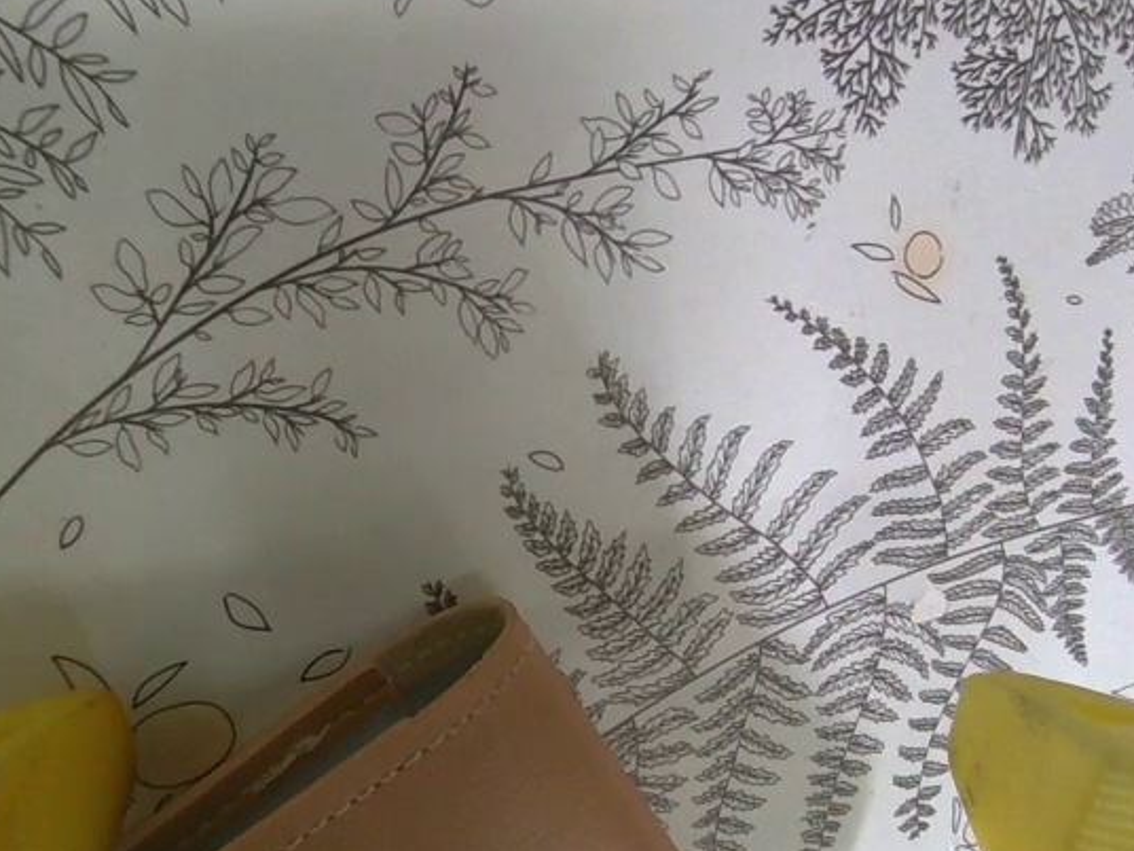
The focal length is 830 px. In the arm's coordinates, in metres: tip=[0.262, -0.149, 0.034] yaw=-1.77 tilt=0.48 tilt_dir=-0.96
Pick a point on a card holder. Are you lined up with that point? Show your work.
Card holder: pixel (447, 792)
Spot straight below the gripper: (537, 722)
Error right in the image ≈ -0.011 m
Error up in the image ≈ -0.005 m
Image right, in the arm's axes = (cos(yaw), sin(yaw)) = (cos(-1.77), sin(-1.77)) = (-0.198, -0.980)
Image up, in the arm's axes = (-sin(yaw), cos(yaw)) = (0.980, -0.198)
Move = error right * image right + error up * image up = -0.011 * (-0.198, -0.980) + (-0.005) * (0.980, -0.198) = (-0.003, 0.012) m
Target = tip + move = (0.262, -0.149) + (-0.003, 0.012) = (0.259, -0.137) m
Distance to move = sqrt((-0.003)^2 + 0.012^2) = 0.012 m
Lined up (within 0.02 m)? 0.012 < 0.02, so yes
